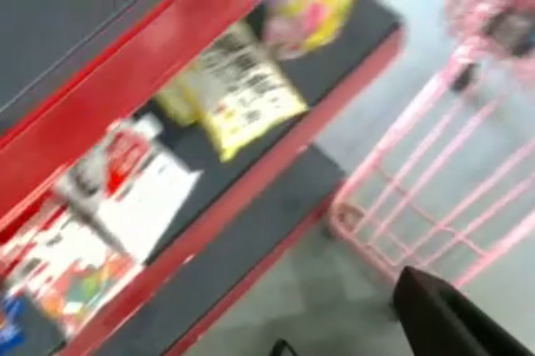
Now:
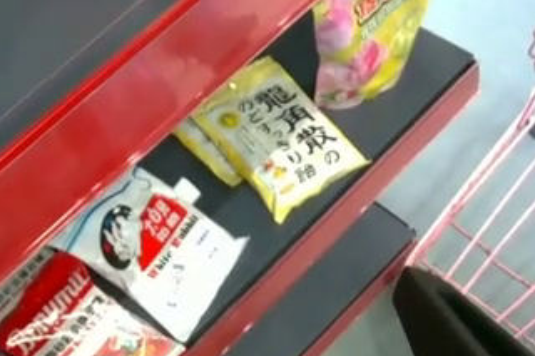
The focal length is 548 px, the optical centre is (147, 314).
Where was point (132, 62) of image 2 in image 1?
[137, 37]
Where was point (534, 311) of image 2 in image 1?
[437, 246]
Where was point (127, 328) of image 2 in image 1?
[94, 248]
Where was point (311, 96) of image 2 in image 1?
[259, 47]
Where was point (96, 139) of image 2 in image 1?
[108, 93]
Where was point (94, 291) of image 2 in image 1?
[66, 214]
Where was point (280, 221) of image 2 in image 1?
[228, 158]
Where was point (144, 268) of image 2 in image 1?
[110, 195]
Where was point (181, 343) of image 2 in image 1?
[140, 262]
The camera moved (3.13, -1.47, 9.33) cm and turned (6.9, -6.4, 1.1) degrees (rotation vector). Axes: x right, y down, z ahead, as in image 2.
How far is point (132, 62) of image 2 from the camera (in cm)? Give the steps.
Same point in image 1: (137, 37)
Lens distortion: small
Without the rotation = (137, 37) rotated by (-6.9, 6.4, -1.1) degrees = (193, 114)
Disparity in x = 193 - 132 = 61 px
Pixels from centre = 193 - 147 = 46 px
Depth = (focal length · move right - pixels from centre · move ahead) / disparity = (548 · 3.13 - 46 · 9.33) / 61 = (1715.24 - 429.18) / 61 = 1286.06 / 61 = 21.1 cm
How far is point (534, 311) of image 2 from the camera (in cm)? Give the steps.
Same point in image 1: (437, 246)
Lens distortion: small
Without the rotation = (437, 246) rotated by (-6.9, 6.4, -1.1) degrees = (517, 304)
Disparity in x = 517 - 534 = -17 px
Pixels from centre = 517 - 147 = 370 px
Depth = (focal length · move right - pixels from centre · move ahead) / disparity = (548 · 3.13 - 370 · 9.33) / (-17) = (1715.24 - 3452.1) / (-17) = -1736.86 / (-17) = 102.2 cm
